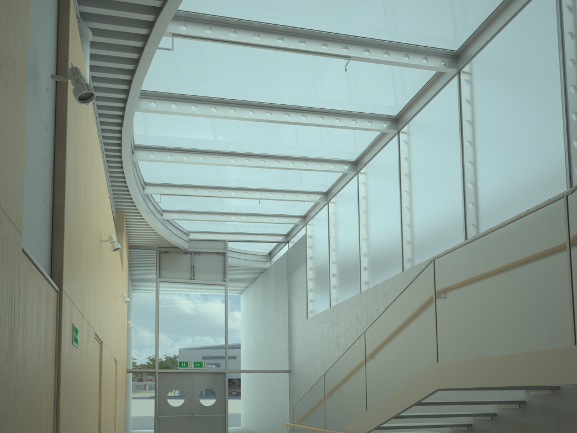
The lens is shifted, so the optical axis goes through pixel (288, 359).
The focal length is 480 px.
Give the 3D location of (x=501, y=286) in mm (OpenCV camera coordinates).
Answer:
(1654, -573, 3722)

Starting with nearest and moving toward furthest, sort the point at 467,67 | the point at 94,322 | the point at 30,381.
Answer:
the point at 30,381 < the point at 94,322 < the point at 467,67

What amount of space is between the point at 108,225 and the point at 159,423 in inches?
313

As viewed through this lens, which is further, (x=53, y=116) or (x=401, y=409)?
(x=401, y=409)

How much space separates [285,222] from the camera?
518 inches

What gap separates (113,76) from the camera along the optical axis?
19.6 feet

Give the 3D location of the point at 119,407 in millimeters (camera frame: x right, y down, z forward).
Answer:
(-3460, 973, 9816)

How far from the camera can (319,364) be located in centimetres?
1205

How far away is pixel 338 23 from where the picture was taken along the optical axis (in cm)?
600

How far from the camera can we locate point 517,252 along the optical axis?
356cm

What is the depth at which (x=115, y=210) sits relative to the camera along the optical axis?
34.8 ft

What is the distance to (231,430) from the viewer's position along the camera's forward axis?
14008 mm

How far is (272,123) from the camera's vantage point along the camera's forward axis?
27.2 feet

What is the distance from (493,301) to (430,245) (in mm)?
3916

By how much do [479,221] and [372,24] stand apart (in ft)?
9.28

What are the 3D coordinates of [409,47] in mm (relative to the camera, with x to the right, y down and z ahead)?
(1657, -4259, 6533)

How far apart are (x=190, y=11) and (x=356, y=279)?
224 inches

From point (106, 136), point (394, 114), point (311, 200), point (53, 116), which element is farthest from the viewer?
point (311, 200)

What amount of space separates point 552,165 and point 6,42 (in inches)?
208

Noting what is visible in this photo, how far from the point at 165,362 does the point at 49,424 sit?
11.0 metres

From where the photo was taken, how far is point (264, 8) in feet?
18.6

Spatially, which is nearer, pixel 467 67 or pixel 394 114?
pixel 467 67

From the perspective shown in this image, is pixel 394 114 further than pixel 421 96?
Yes
